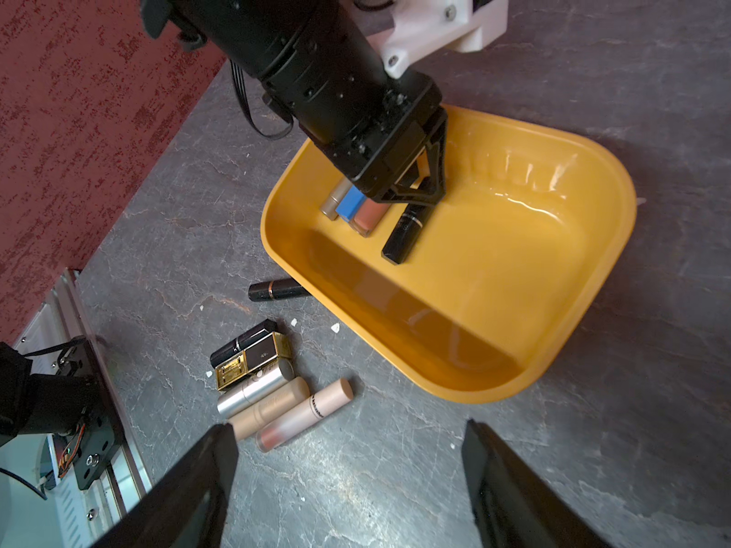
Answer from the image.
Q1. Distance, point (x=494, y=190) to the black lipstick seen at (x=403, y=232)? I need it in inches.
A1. Roughly 3.1 inches

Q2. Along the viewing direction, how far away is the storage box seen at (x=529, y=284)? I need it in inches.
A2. Roughly 9.1 inches

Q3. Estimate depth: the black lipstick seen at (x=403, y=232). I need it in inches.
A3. Roughly 10.4 inches

